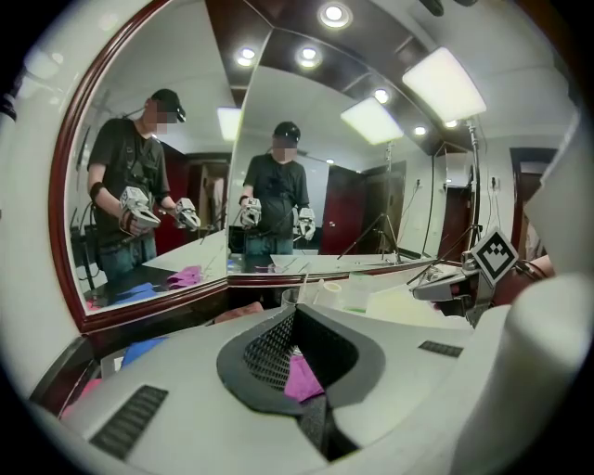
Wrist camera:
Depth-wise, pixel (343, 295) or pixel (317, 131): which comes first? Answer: pixel (343, 295)
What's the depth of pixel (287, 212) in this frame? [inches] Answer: 42
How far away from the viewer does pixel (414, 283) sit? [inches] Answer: 27
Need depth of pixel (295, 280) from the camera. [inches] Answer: 18
